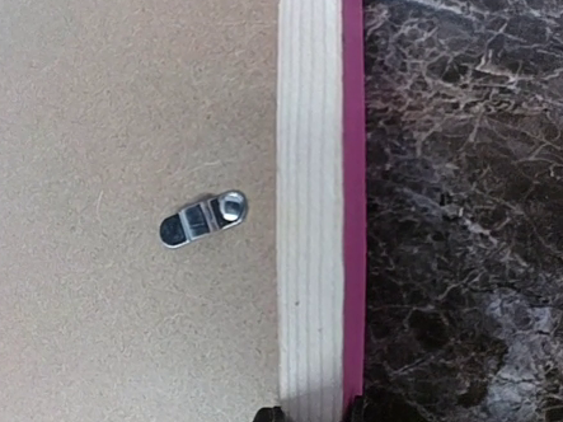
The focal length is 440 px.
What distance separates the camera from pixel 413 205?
0.097 m

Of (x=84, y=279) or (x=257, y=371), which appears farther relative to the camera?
(x=84, y=279)

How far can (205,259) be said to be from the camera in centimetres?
11.1

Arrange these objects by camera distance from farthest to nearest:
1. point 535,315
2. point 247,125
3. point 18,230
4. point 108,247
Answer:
point 18,230, point 108,247, point 247,125, point 535,315

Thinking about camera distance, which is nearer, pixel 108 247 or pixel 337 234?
pixel 337 234

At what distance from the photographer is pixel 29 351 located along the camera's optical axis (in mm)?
149

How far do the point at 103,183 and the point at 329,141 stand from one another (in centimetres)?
7.6

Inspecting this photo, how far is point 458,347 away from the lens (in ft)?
0.305

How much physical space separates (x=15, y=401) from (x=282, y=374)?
5.64 inches

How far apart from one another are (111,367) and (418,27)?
0.134 meters

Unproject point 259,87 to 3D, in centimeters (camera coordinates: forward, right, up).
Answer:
(10.5, -0.6, 3.1)

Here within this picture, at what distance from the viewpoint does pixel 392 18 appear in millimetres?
98

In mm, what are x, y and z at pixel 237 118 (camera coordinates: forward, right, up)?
(108, -11, 23)

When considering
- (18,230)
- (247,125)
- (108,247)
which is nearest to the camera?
(247,125)

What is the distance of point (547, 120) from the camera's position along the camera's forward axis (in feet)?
0.274

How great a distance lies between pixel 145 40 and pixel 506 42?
0.101m

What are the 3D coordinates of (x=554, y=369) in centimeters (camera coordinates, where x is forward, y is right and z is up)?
(8.3, 6.3, -3.8)

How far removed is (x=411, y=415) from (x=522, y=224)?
0.054 metres

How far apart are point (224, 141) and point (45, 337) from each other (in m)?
0.105

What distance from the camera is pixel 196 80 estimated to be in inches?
4.48

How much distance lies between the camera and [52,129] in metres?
0.139

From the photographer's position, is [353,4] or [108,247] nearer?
[353,4]

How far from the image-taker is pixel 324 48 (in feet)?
0.299
